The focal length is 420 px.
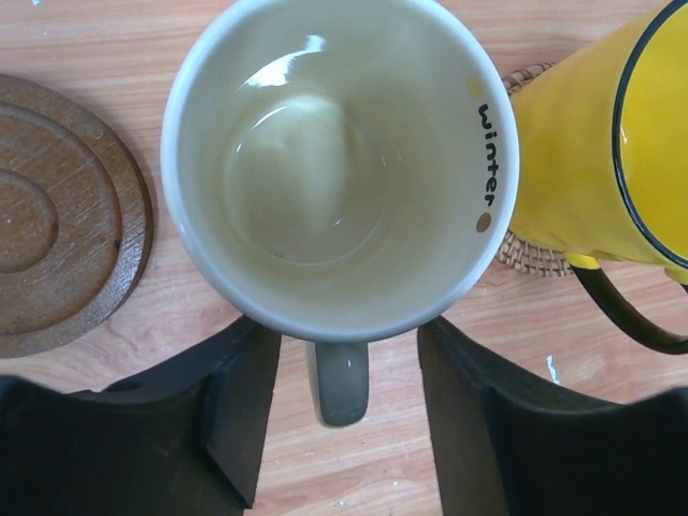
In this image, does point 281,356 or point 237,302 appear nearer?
point 237,302

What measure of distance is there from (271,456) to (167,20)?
0.659 ft

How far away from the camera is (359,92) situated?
0.143 metres

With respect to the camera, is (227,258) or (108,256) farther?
(108,256)

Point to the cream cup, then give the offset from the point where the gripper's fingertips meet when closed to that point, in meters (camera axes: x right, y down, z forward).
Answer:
(339, 161), offset (-0.004, -0.061, 0.029)

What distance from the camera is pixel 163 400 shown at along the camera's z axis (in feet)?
0.205

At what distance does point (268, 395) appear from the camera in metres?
0.130

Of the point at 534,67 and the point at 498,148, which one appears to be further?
the point at 534,67

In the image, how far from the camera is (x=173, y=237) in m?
0.183

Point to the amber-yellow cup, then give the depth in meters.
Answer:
(602, 151), 0.123 meters

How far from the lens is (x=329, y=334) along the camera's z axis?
3.80 inches

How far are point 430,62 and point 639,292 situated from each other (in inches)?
8.05

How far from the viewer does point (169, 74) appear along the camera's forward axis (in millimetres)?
175

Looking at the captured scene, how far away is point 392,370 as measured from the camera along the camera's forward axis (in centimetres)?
21.0

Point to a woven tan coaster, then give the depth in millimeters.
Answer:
(527, 254), 213 millimeters

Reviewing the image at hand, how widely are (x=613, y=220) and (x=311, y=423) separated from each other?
0.156 meters

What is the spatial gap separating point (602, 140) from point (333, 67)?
84 millimetres

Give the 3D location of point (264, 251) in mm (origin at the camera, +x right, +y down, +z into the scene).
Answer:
(-36, -4, 175)

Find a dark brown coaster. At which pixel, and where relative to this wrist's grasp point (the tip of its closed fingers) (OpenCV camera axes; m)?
(54,269), offset (-0.118, -0.015, 0.017)

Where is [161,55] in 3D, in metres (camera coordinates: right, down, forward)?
(-0.079, -0.087, 0.174)

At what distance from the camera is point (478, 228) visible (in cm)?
10.6
